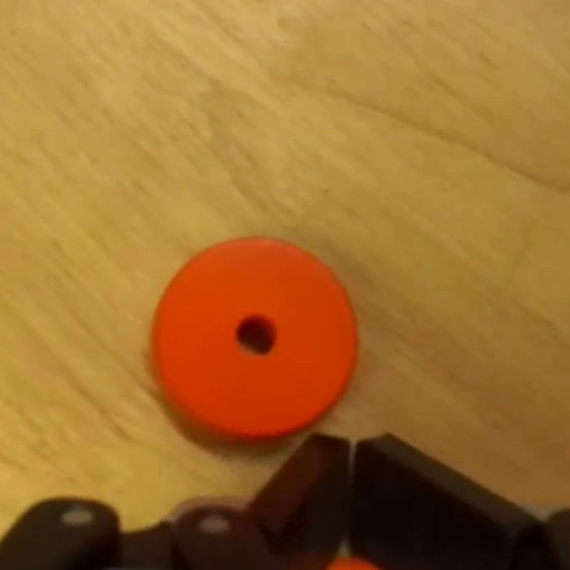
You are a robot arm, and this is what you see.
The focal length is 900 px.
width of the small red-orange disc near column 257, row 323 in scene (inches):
1.4
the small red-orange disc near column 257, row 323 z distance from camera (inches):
6.4
